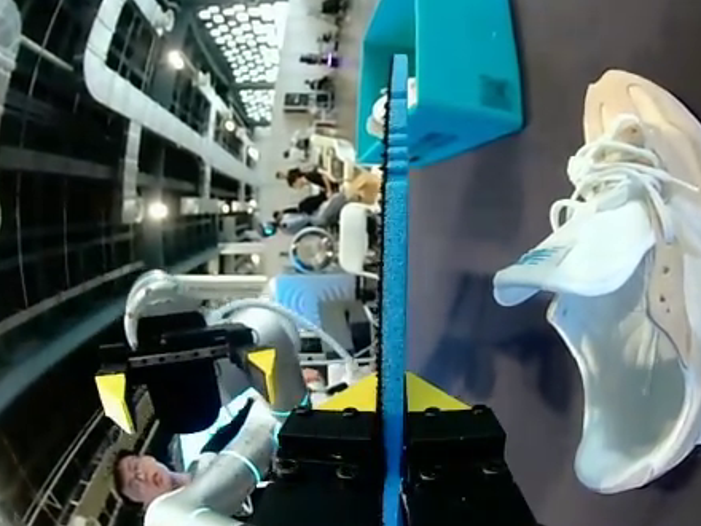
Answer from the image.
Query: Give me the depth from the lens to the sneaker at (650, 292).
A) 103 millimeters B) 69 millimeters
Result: A
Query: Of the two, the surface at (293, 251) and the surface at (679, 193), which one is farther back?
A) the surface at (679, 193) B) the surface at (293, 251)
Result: B
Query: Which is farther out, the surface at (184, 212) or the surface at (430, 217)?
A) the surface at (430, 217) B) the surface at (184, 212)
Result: B
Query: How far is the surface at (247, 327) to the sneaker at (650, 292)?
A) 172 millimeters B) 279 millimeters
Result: B
